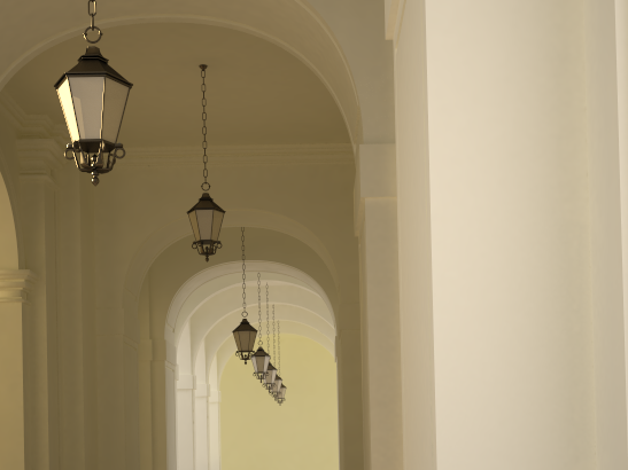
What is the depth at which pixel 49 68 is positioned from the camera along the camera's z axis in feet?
44.9

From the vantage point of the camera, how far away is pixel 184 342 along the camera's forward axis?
29.9 meters

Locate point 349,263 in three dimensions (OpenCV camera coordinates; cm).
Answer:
(59, 47, 1675)

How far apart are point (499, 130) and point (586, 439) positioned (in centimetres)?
112

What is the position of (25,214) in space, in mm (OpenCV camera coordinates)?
(-4219, -269, 15132)

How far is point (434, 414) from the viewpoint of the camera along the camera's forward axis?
3.44m

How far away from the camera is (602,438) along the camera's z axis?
3.31 meters

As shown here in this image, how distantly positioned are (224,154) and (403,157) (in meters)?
12.6

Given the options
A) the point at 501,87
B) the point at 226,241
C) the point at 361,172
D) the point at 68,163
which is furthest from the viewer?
the point at 226,241

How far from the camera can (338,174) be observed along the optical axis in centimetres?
1706

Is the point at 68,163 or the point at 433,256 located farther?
the point at 68,163

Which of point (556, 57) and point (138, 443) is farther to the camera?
point (138, 443)

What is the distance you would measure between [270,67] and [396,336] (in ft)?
21.7

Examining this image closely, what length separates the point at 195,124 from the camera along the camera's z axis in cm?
1593

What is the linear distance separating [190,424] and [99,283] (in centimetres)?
1367

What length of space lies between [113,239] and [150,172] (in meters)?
1.26

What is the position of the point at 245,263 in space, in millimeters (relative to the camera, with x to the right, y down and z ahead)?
(-1459, 606, 21630)

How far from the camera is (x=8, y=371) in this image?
14288 millimetres

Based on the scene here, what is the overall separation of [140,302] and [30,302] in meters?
6.27

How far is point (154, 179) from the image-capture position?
17075 mm

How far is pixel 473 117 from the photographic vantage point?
3631 mm

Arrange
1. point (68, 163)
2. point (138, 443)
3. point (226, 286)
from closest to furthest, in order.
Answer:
point (68, 163) < point (138, 443) < point (226, 286)
